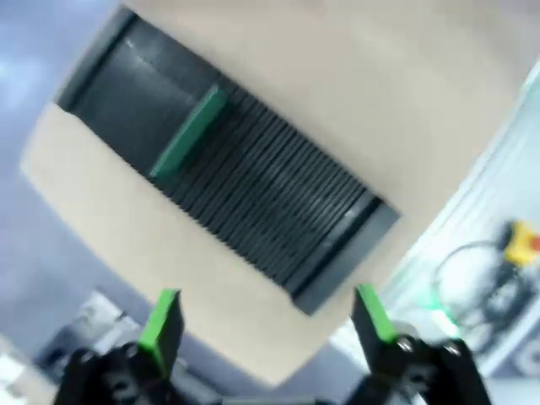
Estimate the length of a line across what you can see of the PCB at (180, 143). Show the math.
Actual size ≈ 12.8 cm
Edges: (155, 177), (222, 89)
Size in pixels = √((222 − 155)² + (177 − 89)²) = 111 px
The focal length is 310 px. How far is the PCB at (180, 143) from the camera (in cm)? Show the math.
Depth = focal length × actual size / size in pixels = 310 × 12.8 / 111 = 35.7 cm
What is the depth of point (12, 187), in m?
1.155
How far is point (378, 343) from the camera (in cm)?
10.0
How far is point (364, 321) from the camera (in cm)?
11.7
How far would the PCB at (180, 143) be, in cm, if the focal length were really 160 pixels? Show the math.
Depth = focal length × actual size / size in pixels = 160 × 12.8 / 111 = 18.5 cm
